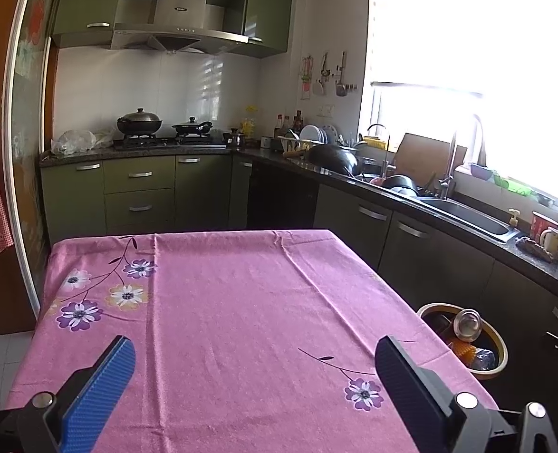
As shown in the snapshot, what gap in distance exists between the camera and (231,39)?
1.731 m

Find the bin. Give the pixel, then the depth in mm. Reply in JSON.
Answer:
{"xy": [489, 364], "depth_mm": 411}

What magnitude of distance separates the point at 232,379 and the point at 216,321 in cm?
10.5

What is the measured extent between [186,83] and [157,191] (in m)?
0.978

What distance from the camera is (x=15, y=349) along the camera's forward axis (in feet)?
2.894

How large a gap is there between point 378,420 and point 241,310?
0.244 m

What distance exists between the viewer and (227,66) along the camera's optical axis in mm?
2211

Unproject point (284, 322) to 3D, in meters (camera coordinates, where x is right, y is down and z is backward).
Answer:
(0.010, 0.134, -0.396)

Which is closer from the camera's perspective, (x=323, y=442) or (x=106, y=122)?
(x=323, y=442)

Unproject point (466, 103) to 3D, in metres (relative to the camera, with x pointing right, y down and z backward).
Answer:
(0.996, -0.672, -1.218)

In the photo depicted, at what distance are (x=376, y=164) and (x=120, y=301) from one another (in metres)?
1.482

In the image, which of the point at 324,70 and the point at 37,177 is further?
the point at 324,70

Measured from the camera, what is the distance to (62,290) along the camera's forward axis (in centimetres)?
37.1

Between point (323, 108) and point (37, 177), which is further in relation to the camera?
point (323, 108)

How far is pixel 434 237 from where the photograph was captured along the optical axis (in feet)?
2.787

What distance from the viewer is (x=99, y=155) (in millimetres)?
1461

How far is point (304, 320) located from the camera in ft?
1.338

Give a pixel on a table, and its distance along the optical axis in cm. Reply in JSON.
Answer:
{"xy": [238, 327], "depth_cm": 37.3}

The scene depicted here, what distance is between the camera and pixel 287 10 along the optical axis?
6.380ft
